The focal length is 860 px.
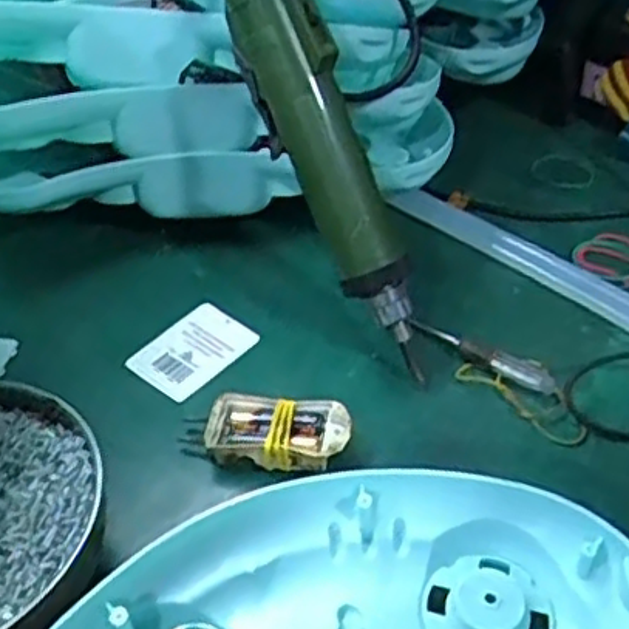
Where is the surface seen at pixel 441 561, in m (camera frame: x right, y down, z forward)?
(0.055, 0.108, 0.383)

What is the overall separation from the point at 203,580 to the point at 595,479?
0.209 m

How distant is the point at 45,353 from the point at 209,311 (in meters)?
0.101

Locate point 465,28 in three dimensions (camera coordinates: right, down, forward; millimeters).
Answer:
(104, -195, 583)

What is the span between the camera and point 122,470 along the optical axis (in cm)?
46.7

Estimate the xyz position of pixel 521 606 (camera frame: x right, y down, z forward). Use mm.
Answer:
(84, 119, 361)

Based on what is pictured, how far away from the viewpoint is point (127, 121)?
1.687 ft

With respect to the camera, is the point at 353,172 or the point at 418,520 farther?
the point at 353,172

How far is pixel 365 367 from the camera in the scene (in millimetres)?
500

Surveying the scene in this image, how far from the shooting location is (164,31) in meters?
0.493

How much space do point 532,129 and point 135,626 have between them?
42.4 cm

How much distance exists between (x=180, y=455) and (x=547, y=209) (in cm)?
29.5

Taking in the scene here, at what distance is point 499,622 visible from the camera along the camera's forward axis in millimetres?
355

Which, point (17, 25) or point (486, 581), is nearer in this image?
point (486, 581)

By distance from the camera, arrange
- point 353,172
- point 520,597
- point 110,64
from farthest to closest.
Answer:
point 110,64
point 353,172
point 520,597

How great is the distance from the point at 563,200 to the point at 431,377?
6.84 inches

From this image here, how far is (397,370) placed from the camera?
498 millimetres

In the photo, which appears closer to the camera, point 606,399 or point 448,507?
point 448,507

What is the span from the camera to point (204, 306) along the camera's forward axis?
0.532 metres

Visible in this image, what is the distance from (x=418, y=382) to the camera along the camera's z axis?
0.494m

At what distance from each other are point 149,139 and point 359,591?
0.971 feet

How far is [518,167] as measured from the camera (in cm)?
60.6

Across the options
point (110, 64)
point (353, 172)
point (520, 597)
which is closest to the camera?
point (520, 597)
